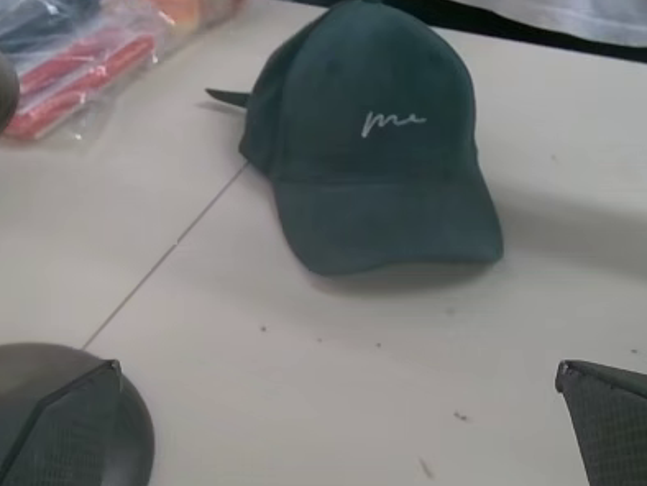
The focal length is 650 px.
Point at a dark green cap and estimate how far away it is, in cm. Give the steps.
Pixel: (360, 109)
Edge pixels: (277, 207), (473, 102)
Size in the image = sqrt((473 - 277)**2 + (207 - 102)**2) = 222 px
Physical size ~ 16.1 cm
Depth = focal length * physical size / size in the image = 650 * 16.1 / 222 = 47.1 cm
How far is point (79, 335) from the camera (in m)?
0.390
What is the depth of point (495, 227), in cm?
44.2
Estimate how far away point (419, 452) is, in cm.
33.4
